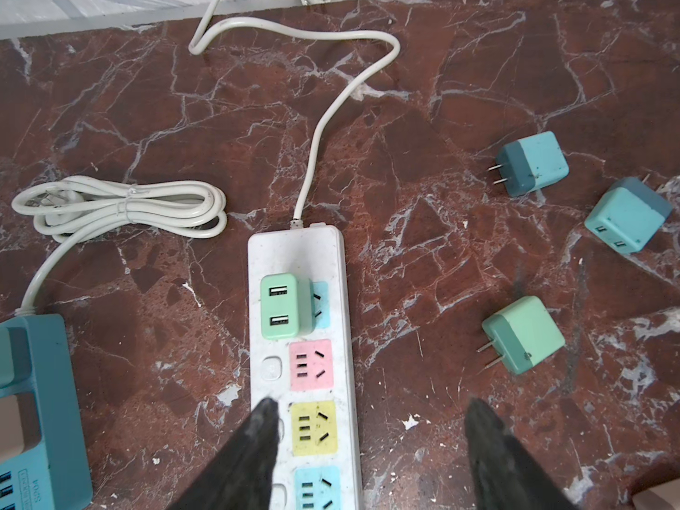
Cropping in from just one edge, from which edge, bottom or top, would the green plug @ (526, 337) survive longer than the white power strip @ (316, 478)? bottom
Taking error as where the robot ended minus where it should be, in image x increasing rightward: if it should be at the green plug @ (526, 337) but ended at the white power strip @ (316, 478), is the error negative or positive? negative
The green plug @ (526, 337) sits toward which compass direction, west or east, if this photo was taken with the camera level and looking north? east
